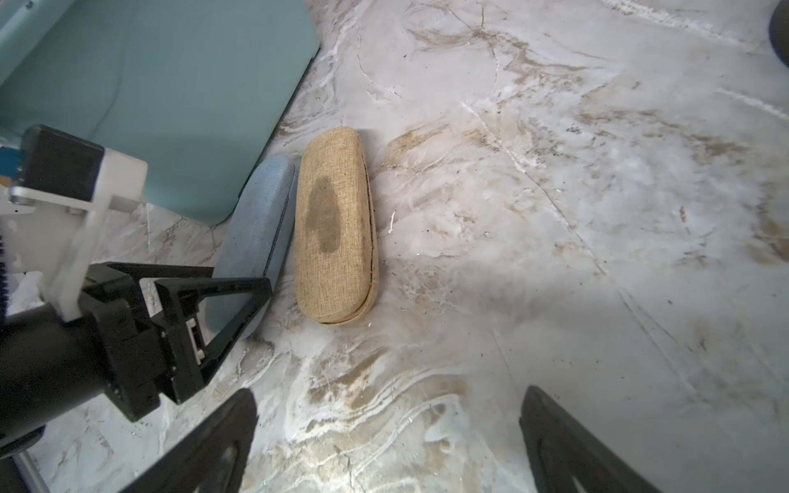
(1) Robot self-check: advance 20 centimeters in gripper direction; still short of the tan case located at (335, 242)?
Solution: no
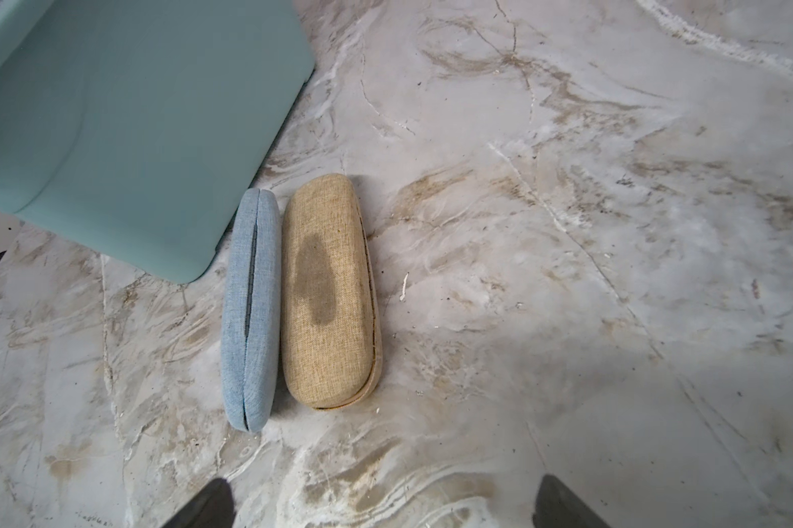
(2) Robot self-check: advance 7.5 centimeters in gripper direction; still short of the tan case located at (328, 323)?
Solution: yes
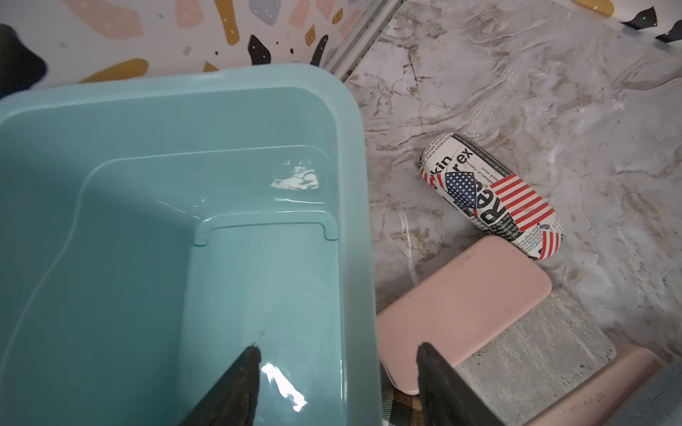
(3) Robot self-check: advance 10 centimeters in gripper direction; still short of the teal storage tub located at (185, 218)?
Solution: yes
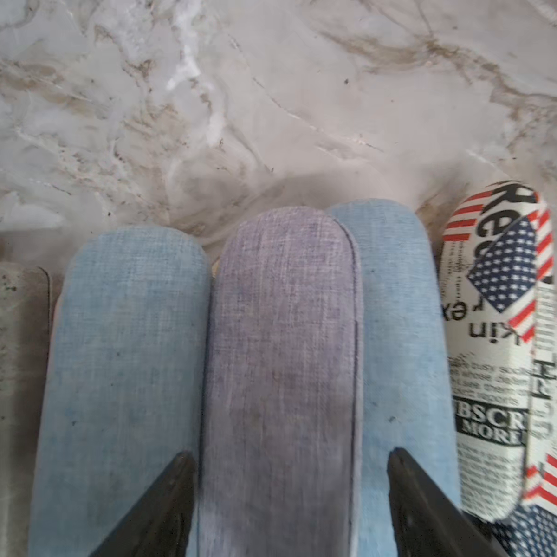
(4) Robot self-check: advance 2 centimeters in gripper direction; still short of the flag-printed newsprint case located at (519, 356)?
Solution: yes
